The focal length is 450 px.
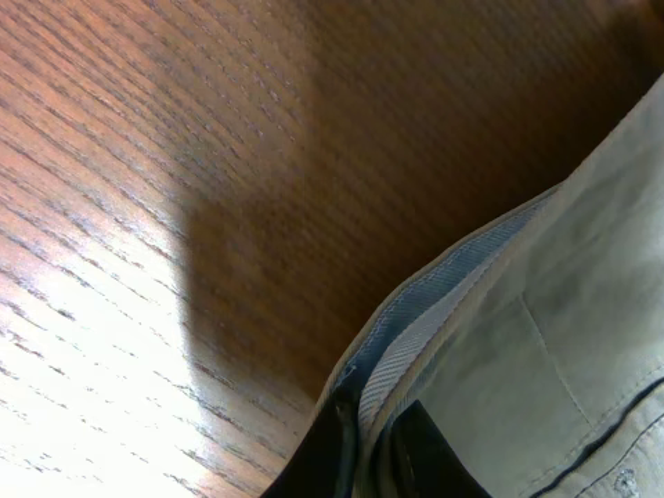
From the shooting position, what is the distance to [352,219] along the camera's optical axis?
11.9 cm

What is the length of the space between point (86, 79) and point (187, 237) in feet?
0.132

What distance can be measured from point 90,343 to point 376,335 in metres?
0.071

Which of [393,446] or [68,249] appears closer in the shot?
[393,446]

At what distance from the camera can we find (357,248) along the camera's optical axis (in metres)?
0.121

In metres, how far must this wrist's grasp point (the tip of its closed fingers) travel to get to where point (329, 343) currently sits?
0.031

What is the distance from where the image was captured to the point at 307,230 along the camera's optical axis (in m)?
0.117

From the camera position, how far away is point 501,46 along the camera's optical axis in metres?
0.117

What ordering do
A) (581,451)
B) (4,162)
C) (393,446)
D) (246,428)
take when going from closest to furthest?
1. (393,446)
2. (4,162)
3. (246,428)
4. (581,451)

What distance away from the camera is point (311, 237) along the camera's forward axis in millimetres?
118

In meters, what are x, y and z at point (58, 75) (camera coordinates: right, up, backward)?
(-0.059, 0.038, -0.102)

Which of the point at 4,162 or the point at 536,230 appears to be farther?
the point at 536,230

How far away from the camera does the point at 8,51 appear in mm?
100

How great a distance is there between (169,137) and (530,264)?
10.3cm

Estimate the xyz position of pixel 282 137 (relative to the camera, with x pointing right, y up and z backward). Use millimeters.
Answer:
(-12, 27, -112)

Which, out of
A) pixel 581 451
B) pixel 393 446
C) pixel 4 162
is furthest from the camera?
pixel 581 451

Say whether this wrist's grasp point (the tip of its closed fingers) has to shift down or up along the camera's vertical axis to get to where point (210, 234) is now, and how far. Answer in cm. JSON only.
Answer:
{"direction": "up", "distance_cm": 3.7}

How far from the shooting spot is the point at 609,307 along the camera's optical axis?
13.9 cm

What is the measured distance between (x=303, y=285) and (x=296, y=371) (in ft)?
0.079

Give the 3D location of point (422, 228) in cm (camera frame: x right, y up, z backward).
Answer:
(2.5, 0.6, -12.3)

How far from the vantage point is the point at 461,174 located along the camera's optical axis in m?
0.122

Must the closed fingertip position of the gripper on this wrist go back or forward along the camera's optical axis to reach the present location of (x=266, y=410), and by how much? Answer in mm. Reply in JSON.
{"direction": "forward", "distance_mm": 30}

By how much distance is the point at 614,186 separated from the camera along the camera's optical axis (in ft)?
0.423

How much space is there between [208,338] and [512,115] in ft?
0.334

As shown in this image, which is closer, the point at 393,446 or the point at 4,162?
the point at 393,446

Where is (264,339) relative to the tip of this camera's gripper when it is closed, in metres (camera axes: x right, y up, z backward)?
(-0.025, 0.010, -0.026)

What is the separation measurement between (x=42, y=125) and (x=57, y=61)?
0.046ft
